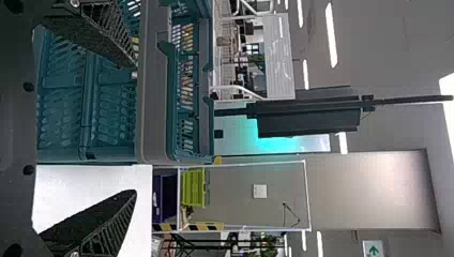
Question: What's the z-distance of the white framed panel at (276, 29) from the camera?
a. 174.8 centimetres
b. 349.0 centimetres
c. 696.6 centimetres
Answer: a.

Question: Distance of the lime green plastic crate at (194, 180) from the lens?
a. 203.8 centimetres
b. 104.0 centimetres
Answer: a.

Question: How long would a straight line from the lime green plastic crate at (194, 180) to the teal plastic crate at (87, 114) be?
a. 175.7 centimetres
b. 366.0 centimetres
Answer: a.

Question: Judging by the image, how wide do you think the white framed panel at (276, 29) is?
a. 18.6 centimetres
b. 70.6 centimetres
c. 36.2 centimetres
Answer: a.

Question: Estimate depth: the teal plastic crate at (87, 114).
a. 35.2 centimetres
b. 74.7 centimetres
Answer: a.

